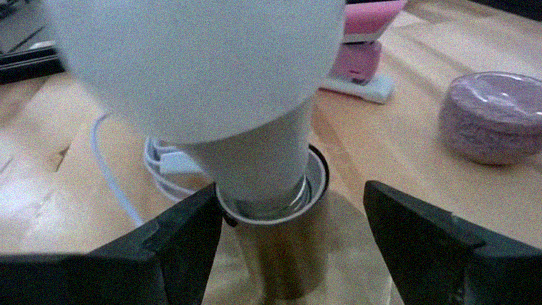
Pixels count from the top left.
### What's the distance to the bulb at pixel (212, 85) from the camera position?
It's roughly 47 mm from the lens.

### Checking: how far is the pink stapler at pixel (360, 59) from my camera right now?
It's roughly 219 mm from the lens.

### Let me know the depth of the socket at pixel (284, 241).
Estimated at 92 mm.

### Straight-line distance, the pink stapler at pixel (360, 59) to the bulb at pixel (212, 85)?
Around 200 mm.

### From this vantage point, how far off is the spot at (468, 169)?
171 mm, roughly.

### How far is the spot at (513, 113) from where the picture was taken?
Its depth is about 154 mm.

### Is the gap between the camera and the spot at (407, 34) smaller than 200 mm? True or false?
false

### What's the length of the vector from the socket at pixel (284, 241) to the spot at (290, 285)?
Close to 33 mm.

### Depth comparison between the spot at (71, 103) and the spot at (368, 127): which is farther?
Looks like the spot at (71, 103).

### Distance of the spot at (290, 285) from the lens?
That's 114 mm.

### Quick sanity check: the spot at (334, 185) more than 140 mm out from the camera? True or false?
true

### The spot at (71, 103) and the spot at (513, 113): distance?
Looks like 388 mm.

